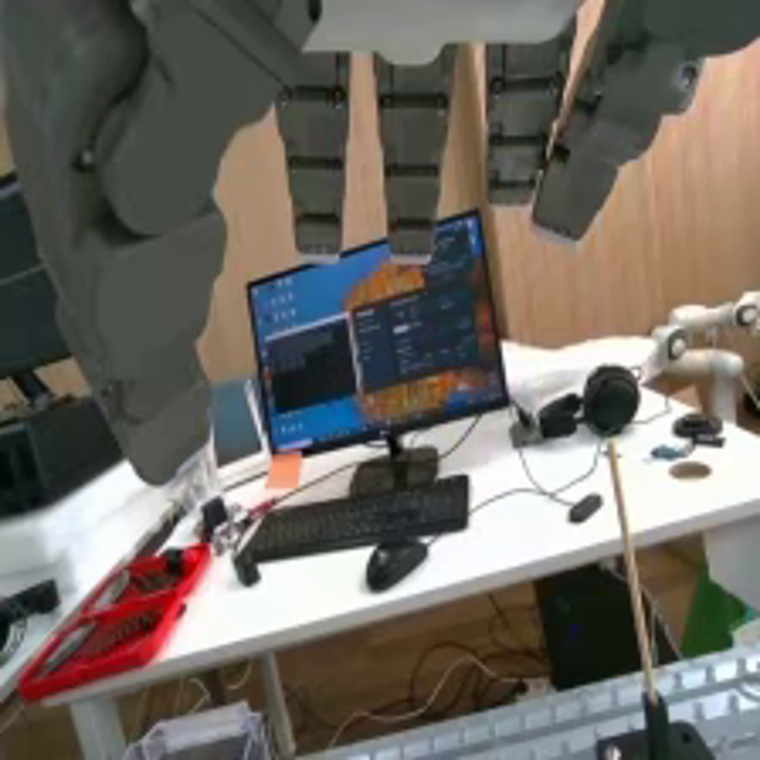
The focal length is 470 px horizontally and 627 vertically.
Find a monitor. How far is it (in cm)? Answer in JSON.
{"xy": [361, 347], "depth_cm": 102.5}
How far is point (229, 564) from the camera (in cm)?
88.3
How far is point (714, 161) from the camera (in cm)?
247.4
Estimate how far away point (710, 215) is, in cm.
250.0
